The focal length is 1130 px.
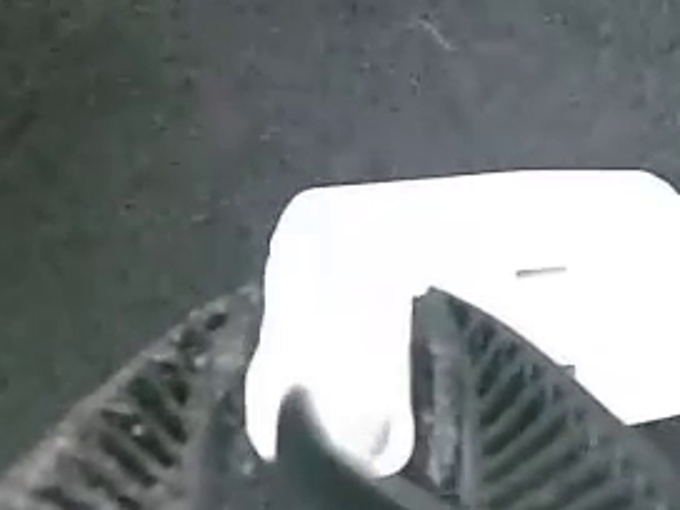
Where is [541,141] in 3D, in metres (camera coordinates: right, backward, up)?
(0.026, -0.145, 0.015)

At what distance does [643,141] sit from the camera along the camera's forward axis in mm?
145

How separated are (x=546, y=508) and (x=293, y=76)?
0.230 ft

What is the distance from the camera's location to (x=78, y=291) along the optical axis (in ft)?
0.495

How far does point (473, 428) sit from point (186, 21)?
6.7 cm

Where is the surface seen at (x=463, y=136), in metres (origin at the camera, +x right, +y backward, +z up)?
(0.016, -0.146, 0.015)

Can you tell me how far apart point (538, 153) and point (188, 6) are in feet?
0.160

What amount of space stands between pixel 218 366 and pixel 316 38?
48mm

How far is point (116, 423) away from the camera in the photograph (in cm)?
10.7

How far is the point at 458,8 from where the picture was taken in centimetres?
14.3

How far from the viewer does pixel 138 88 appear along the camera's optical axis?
0.146 meters

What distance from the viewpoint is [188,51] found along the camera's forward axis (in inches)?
5.71

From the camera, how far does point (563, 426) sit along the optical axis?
0.104 meters

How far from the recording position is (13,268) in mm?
151

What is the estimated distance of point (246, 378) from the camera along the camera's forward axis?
0.119 m

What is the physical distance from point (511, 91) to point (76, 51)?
0.182 feet

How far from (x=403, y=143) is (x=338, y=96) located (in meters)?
0.010

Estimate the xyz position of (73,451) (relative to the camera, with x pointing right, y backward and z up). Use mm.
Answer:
(-23, -103, -17)
